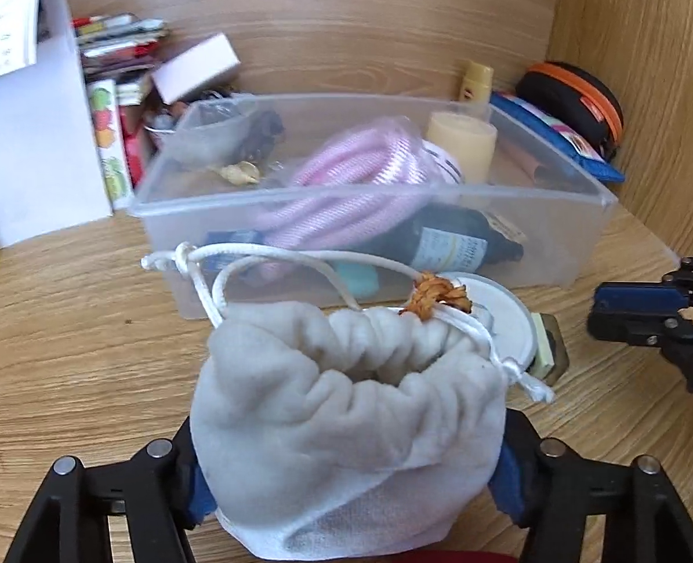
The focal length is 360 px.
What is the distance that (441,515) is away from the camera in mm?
75

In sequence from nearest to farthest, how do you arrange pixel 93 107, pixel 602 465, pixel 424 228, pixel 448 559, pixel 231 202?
pixel 602 465
pixel 448 559
pixel 231 202
pixel 424 228
pixel 93 107

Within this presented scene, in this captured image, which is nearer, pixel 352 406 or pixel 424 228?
pixel 352 406

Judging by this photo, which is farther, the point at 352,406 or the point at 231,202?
the point at 231,202

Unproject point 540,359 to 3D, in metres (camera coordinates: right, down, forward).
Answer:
(0.090, 0.036, 0.146)

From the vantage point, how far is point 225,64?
0.810ft

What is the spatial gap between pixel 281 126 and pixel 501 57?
0.344m

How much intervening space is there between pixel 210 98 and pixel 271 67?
9.6cm

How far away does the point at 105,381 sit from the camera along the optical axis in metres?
0.144

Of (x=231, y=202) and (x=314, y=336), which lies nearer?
(x=314, y=336)

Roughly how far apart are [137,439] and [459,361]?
0.137 m

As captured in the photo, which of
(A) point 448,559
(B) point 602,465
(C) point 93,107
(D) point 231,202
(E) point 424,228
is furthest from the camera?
(C) point 93,107

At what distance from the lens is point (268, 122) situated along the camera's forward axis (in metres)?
0.258

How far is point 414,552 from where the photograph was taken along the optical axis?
101mm

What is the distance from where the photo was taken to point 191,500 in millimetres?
63

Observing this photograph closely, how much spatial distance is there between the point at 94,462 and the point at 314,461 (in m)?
0.125

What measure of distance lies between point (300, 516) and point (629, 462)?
0.569 feet

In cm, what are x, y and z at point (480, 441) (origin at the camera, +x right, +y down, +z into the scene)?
(3.2, 3.8, 7.4)

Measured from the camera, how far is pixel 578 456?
6.5 cm

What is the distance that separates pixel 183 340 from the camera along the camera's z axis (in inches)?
6.65

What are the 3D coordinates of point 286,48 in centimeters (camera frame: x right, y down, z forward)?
(-6.5, -24.5, 31.4)

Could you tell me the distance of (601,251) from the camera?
0.264 meters

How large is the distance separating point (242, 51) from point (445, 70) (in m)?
0.249
